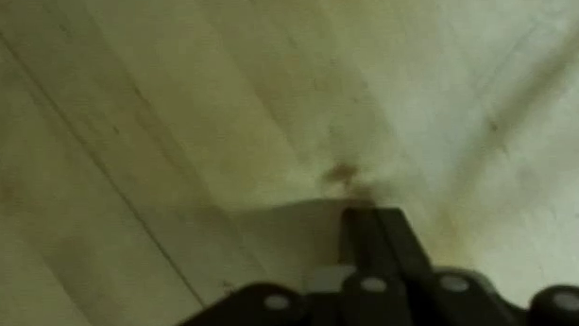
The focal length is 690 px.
Q: distance between the spot at [88, 267] and the spot at [176, 118] in centimetres? Roughly is fine. Number only.
5
The spot at [429, 86] and the spot at [392, 98]: distance in centimetres? Roughly is fine. Number only.
1
The spot at [289, 131] — depth in centimetres? Roughly is fine. Number only.
17
